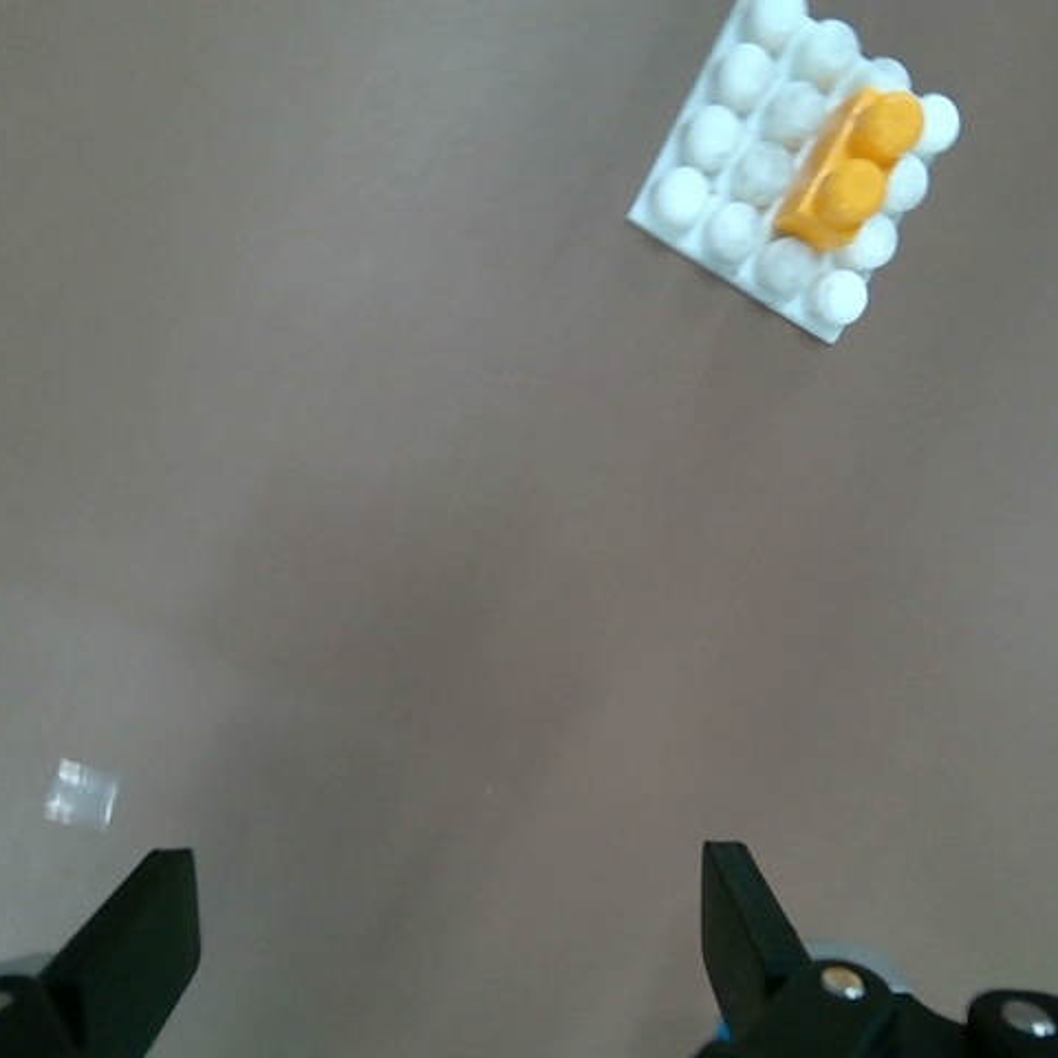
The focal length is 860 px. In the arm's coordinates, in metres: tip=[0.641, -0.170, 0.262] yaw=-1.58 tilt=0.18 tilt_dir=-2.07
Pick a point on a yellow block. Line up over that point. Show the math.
Yellow block: pixel (849, 177)
Going straight down, the gripper lands at: (401, 574)
Offset right in the image ≈ 0.204 m
Offset up in the image ≈ 0.182 m
Image right, in the arm's axes = (cos(yaw), sin(yaw)) = (cos(-1.58), sin(-1.58)) = (-0.009, -1.000)
Image up, in the arm's axes = (-sin(yaw), cos(yaw)) = (1.000, -0.009)
Move = offset right · image right + offset up · image up = 0.204 · (-0.009, -1.000) + 0.182 · (1.000, -0.009) = (0.180, -0.206) m
New position = tip + move = (0.641, -0.170) + (0.180, -0.206) = (0.821, -0.376) m
Length of the move = √(0.180² + (-0.206)²) = 0.274 m
Already lined up (within 0.02 m)? 0.274 ≥ 0.02, so no
